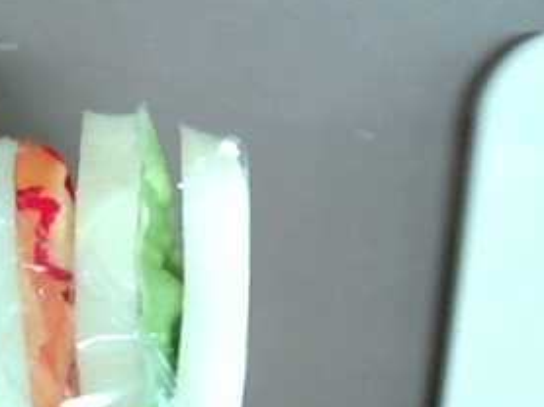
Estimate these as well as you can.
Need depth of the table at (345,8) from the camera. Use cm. 31.9
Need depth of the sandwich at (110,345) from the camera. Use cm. 13.2
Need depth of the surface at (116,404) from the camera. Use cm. 12.9
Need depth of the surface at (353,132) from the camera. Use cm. 33.3
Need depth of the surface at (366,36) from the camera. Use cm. 32.4
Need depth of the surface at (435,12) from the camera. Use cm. 32.8
